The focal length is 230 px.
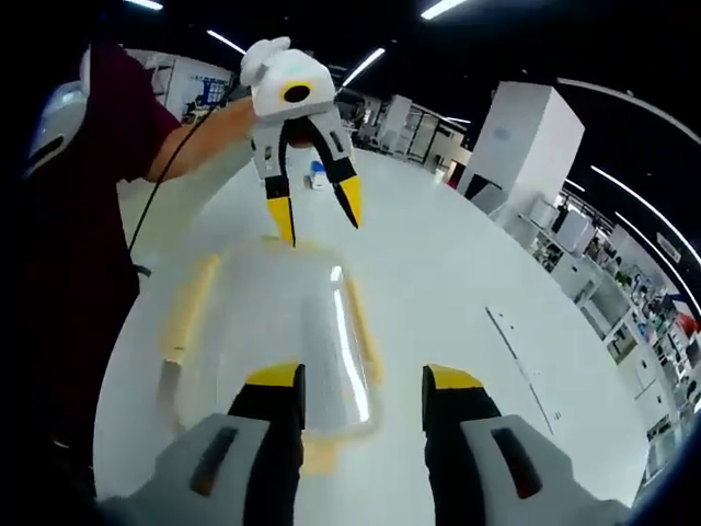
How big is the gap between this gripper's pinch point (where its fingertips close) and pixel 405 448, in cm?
13.4

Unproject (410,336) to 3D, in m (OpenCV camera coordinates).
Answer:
(0.061, 0.094, 0.300)

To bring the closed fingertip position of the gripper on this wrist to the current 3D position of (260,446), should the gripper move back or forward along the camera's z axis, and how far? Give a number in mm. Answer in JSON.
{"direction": "back", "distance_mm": 84}

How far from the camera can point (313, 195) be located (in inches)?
23.38

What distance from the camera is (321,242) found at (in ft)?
1.38

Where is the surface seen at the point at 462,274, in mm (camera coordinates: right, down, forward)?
(219, 15, 490)

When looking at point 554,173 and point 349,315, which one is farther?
point 554,173

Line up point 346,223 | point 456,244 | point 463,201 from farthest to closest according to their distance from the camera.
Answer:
point 463,201, point 456,244, point 346,223

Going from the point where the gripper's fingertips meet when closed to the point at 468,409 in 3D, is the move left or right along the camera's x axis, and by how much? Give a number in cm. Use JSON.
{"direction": "right", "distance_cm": 2.7}

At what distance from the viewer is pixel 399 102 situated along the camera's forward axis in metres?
4.91

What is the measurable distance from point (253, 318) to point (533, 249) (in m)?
3.47

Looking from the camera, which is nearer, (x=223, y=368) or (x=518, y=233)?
(x=223, y=368)

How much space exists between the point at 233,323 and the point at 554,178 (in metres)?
3.73

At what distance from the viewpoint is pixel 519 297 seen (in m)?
0.49

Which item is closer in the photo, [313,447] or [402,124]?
[313,447]

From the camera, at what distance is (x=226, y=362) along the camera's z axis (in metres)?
0.19

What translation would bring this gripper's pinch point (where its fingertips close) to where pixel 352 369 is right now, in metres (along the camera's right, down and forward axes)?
(-0.026, 0.056, 0.109)

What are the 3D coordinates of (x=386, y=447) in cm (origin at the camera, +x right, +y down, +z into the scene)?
(2.0, 17.2, 17.2)

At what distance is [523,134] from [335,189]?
322.8 centimetres

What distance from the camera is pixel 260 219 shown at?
423 mm

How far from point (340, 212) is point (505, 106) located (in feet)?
11.50

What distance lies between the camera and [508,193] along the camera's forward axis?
2378mm

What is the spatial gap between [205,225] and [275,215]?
26.4 cm

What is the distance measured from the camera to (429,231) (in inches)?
24.81

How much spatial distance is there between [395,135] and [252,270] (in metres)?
6.29

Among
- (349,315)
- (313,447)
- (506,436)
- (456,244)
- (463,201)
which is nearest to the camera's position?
(506,436)

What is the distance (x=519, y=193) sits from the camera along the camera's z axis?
2.36m
